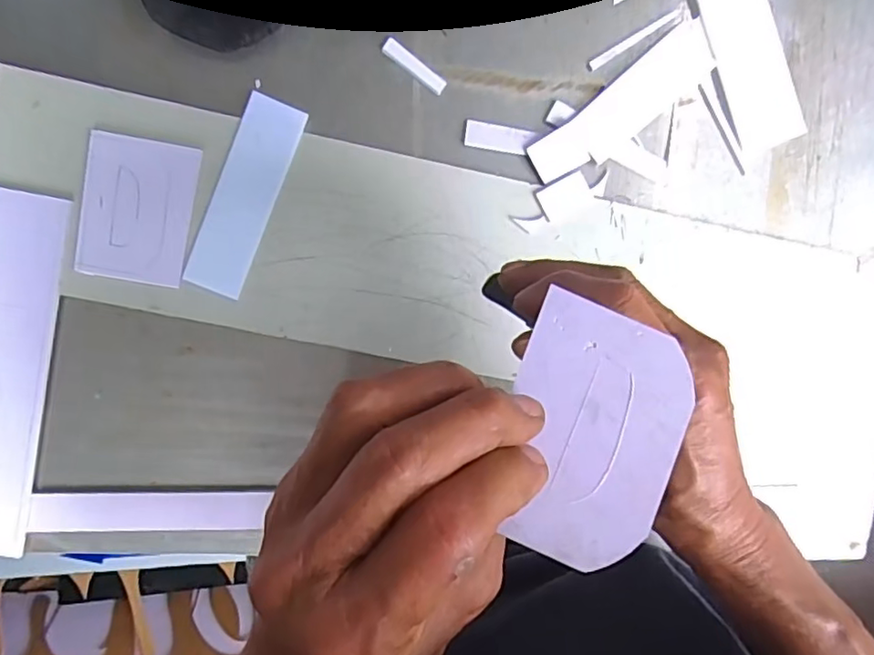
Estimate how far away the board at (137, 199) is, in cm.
38.9
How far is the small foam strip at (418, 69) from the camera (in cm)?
40.0
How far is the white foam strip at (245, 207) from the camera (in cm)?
39.5
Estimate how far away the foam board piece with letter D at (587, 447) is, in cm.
19.1
